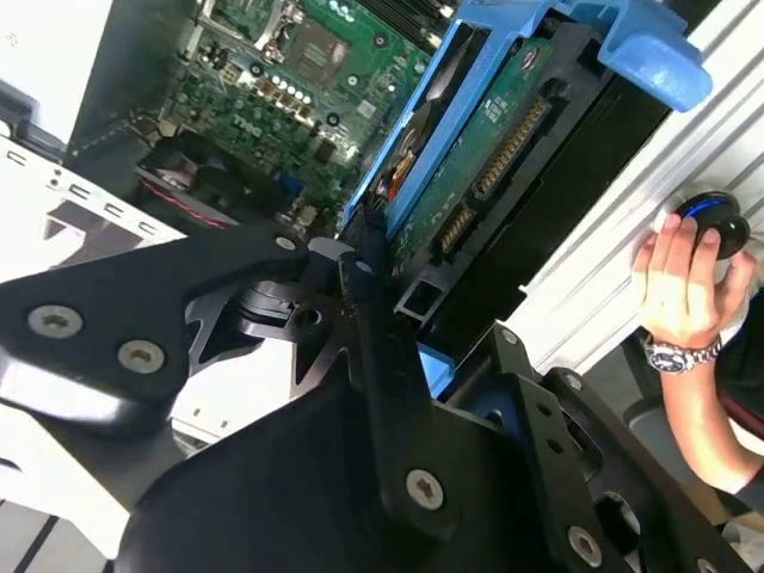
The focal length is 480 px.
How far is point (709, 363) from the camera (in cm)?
53.5
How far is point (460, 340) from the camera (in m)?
0.130
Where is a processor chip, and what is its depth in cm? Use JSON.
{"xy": [316, 53], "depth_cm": 38.5}
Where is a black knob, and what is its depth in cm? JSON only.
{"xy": [714, 209], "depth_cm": 42.7}
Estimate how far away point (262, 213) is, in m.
0.353
